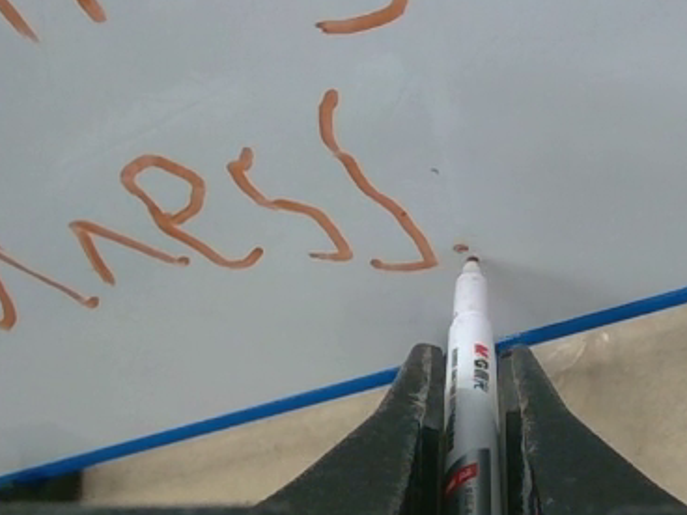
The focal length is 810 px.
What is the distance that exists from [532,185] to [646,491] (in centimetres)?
10.7

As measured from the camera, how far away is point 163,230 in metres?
0.203

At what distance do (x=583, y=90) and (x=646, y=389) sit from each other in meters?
0.103

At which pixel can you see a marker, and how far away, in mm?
[469,361], 144 mm

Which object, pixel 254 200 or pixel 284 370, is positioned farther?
pixel 284 370

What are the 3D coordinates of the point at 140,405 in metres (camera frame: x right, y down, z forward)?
(-0.058, 0.044, 0.251)

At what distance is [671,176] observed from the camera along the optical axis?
182 mm

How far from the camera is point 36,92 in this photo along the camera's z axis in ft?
0.585

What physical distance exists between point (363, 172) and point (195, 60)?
4.3 centimetres

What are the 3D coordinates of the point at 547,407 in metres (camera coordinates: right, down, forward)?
(0.031, 0.023, 0.119)

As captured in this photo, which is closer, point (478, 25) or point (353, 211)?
point (478, 25)

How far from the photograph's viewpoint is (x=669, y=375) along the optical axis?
22.7 centimetres

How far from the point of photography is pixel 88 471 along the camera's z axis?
0.965 ft

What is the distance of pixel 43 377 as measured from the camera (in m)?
0.243

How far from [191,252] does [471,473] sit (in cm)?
11.3

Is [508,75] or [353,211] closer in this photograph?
[508,75]

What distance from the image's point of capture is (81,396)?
24.8cm

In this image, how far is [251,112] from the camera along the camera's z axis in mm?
178
